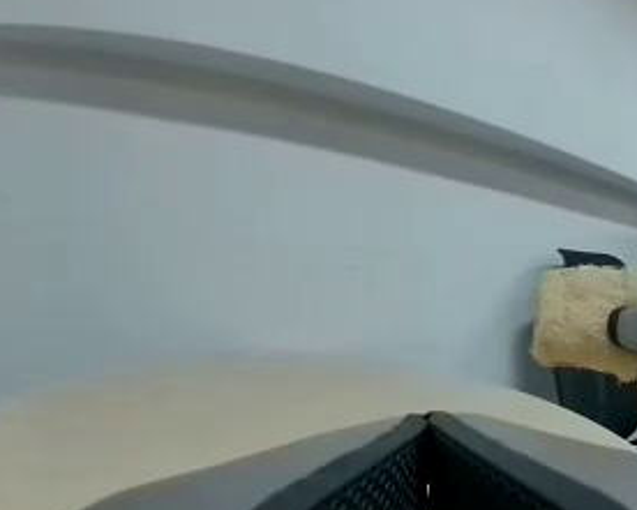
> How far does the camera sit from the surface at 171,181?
34.3 inches
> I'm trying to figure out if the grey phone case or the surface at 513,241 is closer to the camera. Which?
not in this picture
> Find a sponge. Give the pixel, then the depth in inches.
591,317, 6.0 inches
